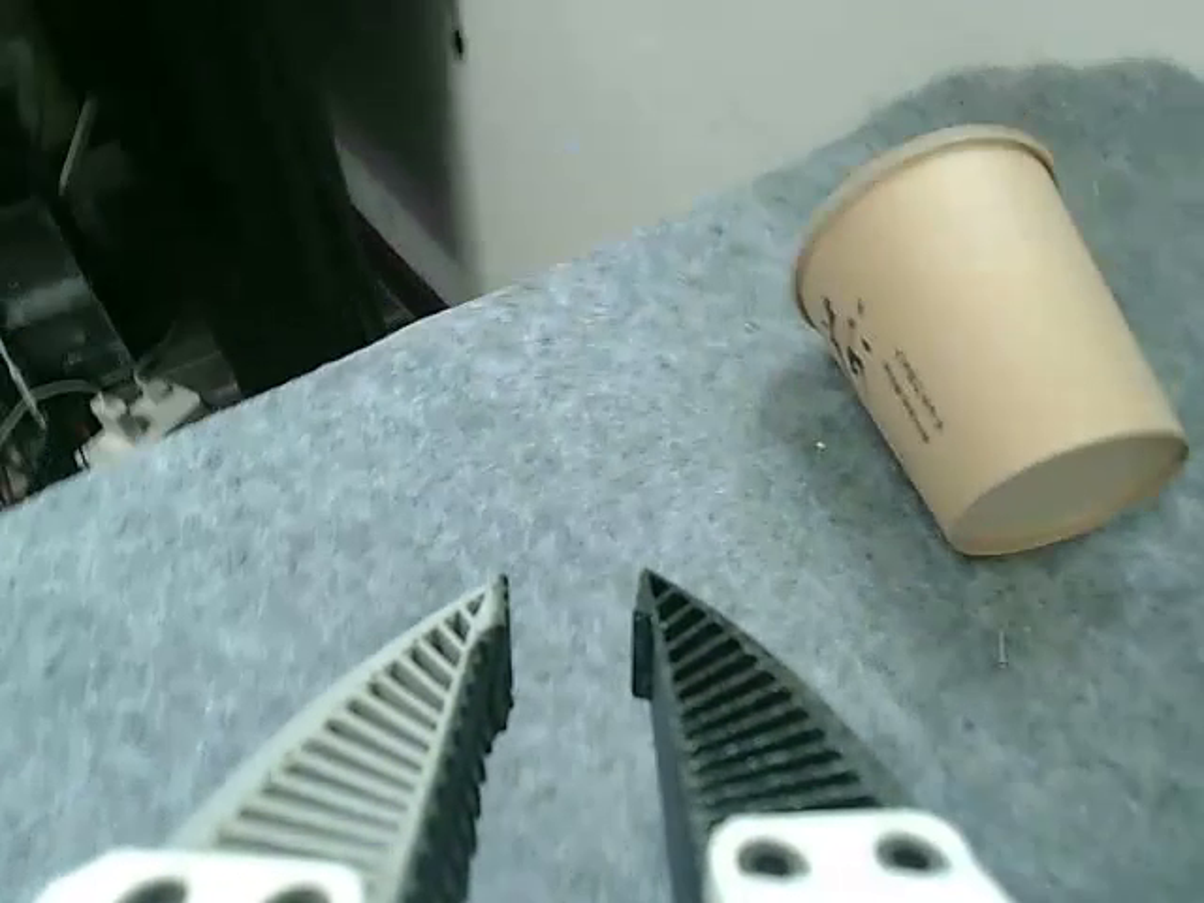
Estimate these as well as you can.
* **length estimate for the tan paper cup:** 9.3 centimeters
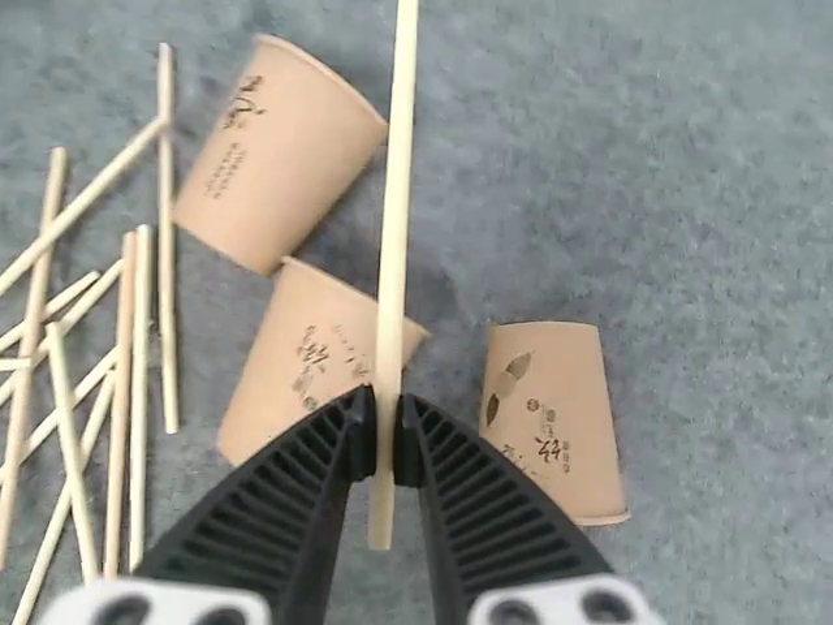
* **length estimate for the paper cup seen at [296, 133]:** 8.6 centimeters
